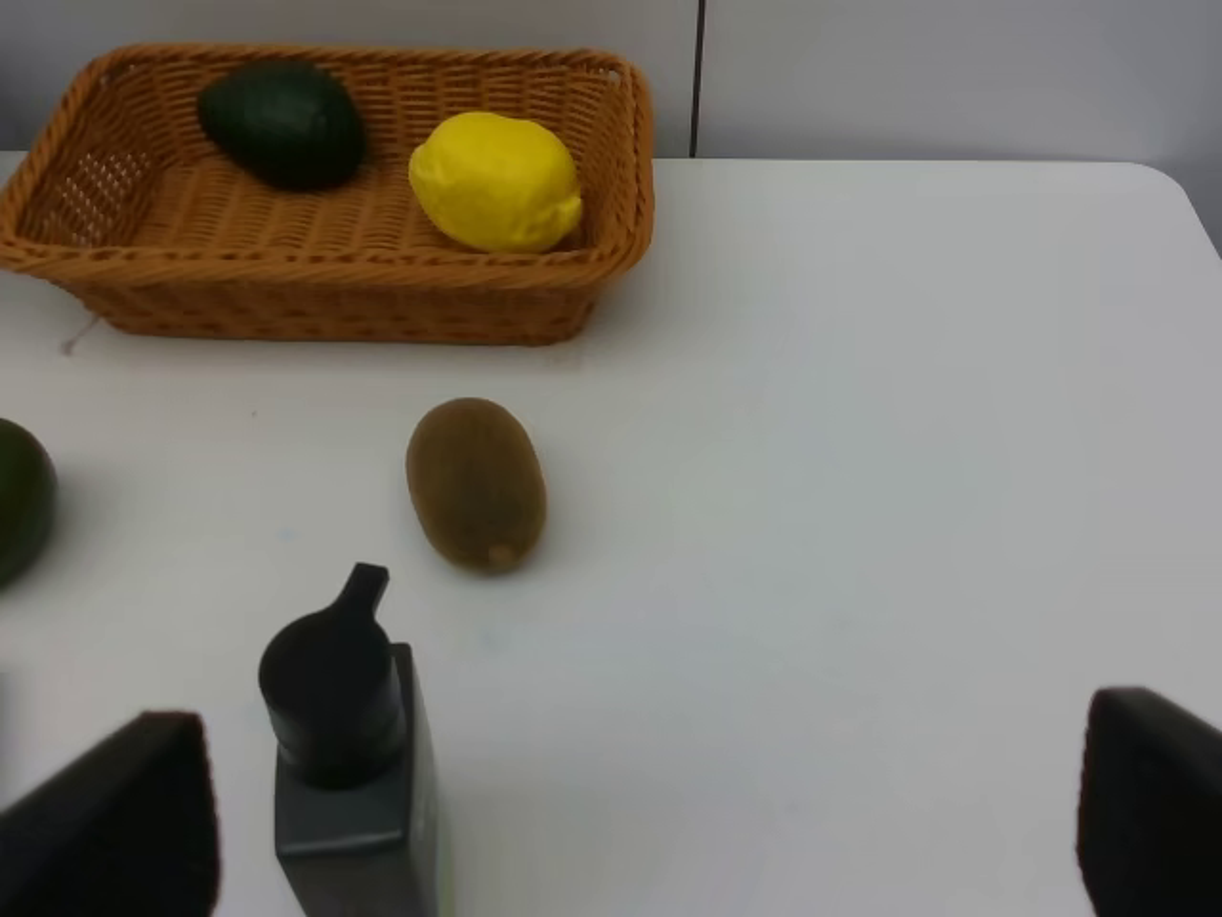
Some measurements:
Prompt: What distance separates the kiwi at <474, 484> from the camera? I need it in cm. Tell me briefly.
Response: Relative to the camera, the kiwi at <474, 484> sits at a depth of 44.5 centimetres.

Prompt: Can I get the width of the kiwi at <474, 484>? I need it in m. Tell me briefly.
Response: Measured across, the kiwi at <474, 484> comes to 0.052 metres.

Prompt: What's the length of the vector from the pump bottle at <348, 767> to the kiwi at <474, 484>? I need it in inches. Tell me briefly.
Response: The estimated distance from the kiwi at <474, 484> to the pump bottle at <348, 767> is 7.2 inches.

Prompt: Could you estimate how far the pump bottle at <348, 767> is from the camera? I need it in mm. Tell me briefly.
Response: The range from the camera to the pump bottle at <348, 767> is 275 millimetres.

